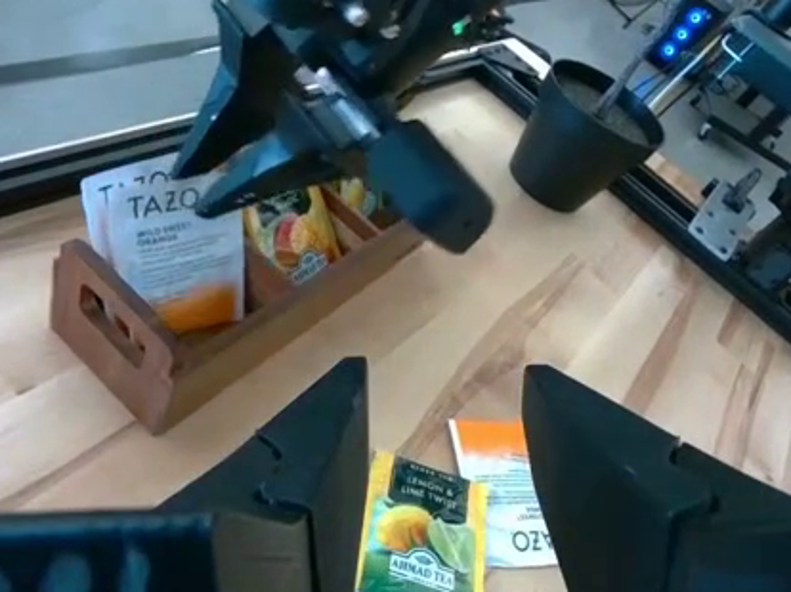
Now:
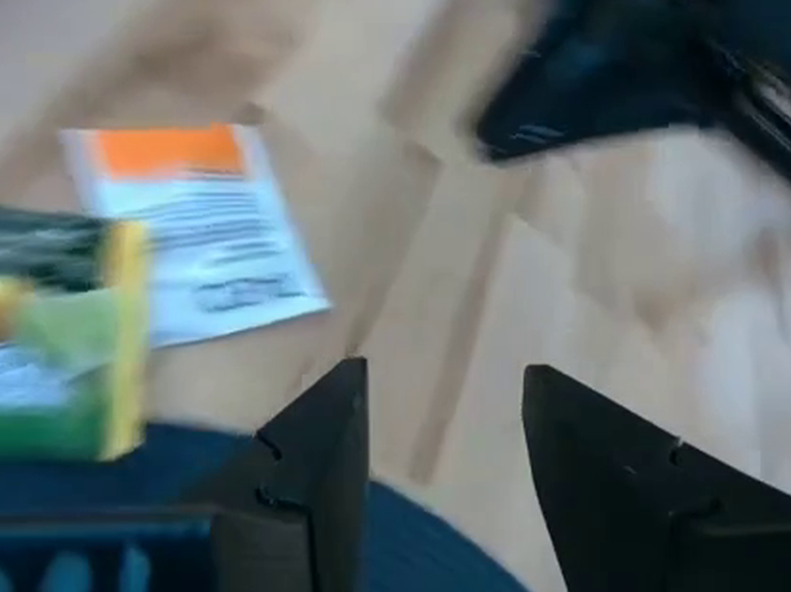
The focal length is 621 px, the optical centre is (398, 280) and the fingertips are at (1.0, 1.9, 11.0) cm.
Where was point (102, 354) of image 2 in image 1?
[466, 565]
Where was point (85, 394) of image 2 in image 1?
[459, 587]
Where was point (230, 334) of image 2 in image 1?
[528, 567]
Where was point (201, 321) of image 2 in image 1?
[513, 555]
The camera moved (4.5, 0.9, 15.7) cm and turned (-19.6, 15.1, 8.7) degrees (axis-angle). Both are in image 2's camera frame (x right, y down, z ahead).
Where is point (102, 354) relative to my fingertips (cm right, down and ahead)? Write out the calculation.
Match in image 1: (466, 565)
Lens distortion: small
Without the rotation = (466, 565) rotated by (19.6, -15.1, -8.7) degrees = (325, 334)
Disparity in x = 325 - 102 = 223 px
Pixels from centre = 325 - 398 = -73 px
Depth = (focal length * move right - pixels from centre * move ahead) / disparity = (621 * 4.5 - (-73) * 15.7) / 223 = (2794.5 - (-1146.1)) / 223 = 3940.6 / 223 = 17.7 cm
Right of the camera = (x - centre x) * depth / focal length = (102 - 398) * 17.7 / 621 = -8.4 cm
Down from the camera = (y - centre y) * depth / focal length = (354 - 280) * 17.7 / 621 = 2.1 cm
From the fingertips = (right, down, depth) - fingertips = (-8.4, 2.1, 17.7) - (1.0, 1.9, 11.0) = (-9.4, 0.2, 6.7) cm
Between the fingers? no
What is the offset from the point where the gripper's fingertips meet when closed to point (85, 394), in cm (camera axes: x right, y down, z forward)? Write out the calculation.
Match in image 1: (459, 587)
Lens distortion: small
Without the rotation = (459, 587) rotated by (19.6, -15.1, -8.7) degrees = (322, 354)
Disparity in x = 322 - 85 = 237 px
Pixels from centre = 322 - 398 = -76 px
Depth = (focal length * move right - pixels from centre * move ahead) / disparity = (621 * 4.5 - (-76) * 15.7) / 237 = (2794.5 - (-1193.2)) / 237 = 3987.7 / 237 = 16.8 cm
Right of the camera = (x - centre x) * depth / focal length = (85 - 398) * 16.8 / 621 = -8.5 cm
Down from the camera = (y - centre y) * depth / focal length = (394 - 280) * 16.8 / 621 = 3.1 cm
From the fingertips = (right, down, depth) - fingertips = (-8.5, 3.1, 16.8) - (1.0, 1.9, 11.0) = (-9.5, 1.2, 5.8) cm
Between the fingers? no
